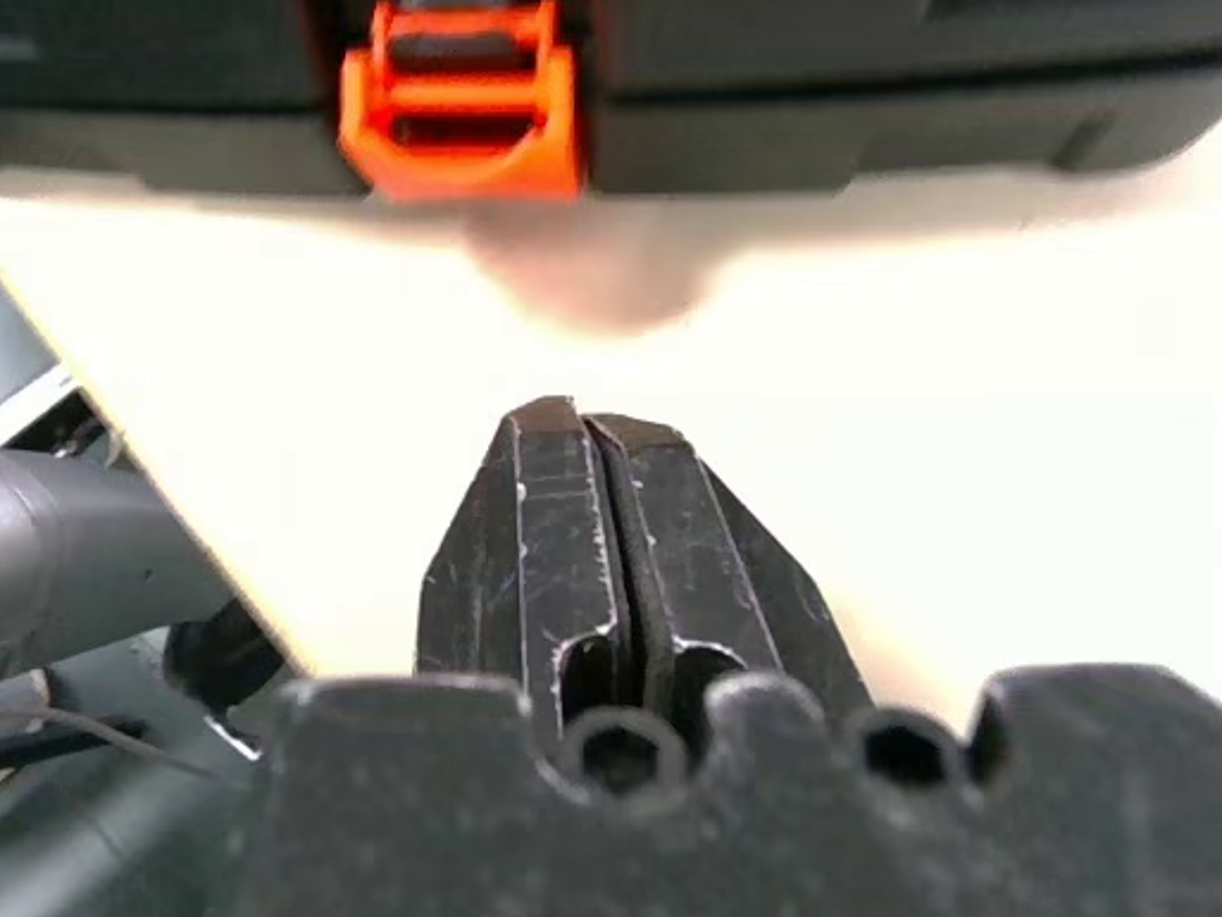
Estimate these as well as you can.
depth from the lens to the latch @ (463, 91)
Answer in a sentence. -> The range from the camera to the latch @ (463, 91) is 11.3 cm.
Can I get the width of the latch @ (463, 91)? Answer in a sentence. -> To grasp the latch @ (463, 91), the gripper must open about 2.9 cm.
